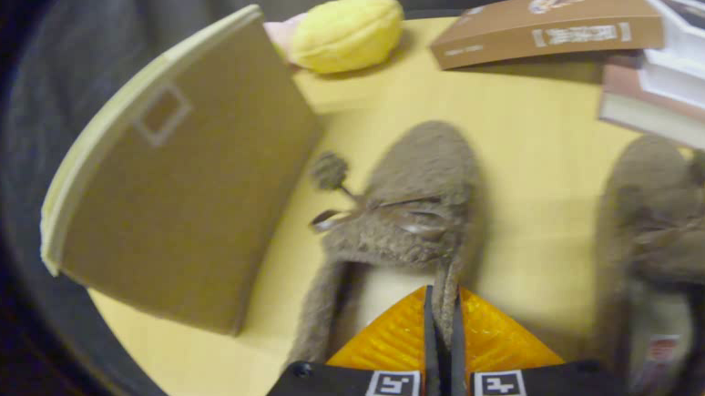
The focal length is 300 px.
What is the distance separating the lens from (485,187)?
0.718 feet

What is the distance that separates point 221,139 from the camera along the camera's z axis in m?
0.210

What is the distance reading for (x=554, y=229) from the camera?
0.176 metres

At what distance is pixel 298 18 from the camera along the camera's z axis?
528 millimetres

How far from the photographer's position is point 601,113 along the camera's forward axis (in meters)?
0.197

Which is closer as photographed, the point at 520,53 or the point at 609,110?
the point at 609,110

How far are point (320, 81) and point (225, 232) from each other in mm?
291

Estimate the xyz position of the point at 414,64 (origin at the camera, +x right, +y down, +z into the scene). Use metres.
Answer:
(0.073, -0.204, 0.355)

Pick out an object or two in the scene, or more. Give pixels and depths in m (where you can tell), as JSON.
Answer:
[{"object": "brown book", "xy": [548, 28], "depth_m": 0.198}, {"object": "pale wooden table", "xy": [539, 139], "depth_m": 0.219}, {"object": "yellow plush toy", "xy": [346, 32], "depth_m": 0.319}, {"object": "tan storage box", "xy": [176, 176]}]

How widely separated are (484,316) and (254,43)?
0.883ft

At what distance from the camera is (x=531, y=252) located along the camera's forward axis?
0.176m

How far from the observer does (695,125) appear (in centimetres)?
12.2

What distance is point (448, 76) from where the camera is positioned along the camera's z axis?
1.030 ft

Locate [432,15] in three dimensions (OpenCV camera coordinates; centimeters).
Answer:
(14.6, -47.1, 54.1)

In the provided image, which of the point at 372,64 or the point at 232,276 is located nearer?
the point at 232,276

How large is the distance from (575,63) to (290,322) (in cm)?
43.3

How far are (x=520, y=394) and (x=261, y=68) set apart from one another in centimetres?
28.3
